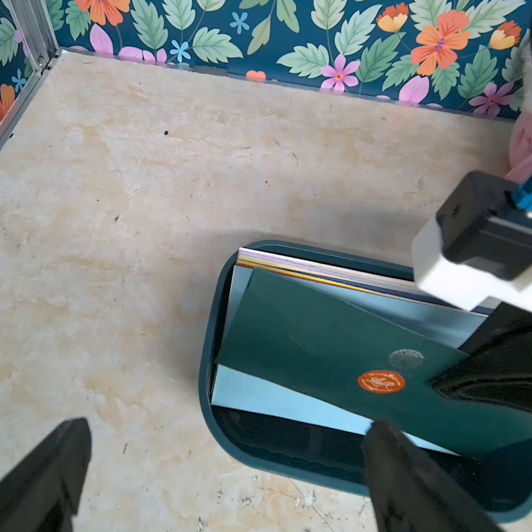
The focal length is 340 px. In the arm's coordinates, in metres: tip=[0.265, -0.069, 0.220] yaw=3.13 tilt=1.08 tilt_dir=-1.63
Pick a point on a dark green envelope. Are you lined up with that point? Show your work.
Dark green envelope: pixel (314, 352)
Spot straight below the gripper: (206, 473)
Gap right in the picture ≈ 0.061 m
Gap up in the picture ≈ 0.056 m
Picture right, in the arm's axes = (cos(yaw), sin(yaw)) = (cos(3.13), sin(3.13)) = (-1.000, 0.012)
Picture up, in the arm's axes = (-sin(yaw), cos(yaw)) = (-0.012, -1.000)
Move = gap right · picture right + gap up · picture up = 0.061 · (-1.000, 0.012) + 0.056 · (-0.012, -1.000) = (-0.062, -0.055) m
Goal = tip + move = (0.265, -0.069) + (-0.062, -0.055) = (0.203, -0.124) m
Distance to move = √((-0.062)² + (-0.055)²) = 0.083 m
Lined up (within 0.02 m)? 0.083 ≥ 0.02, so no
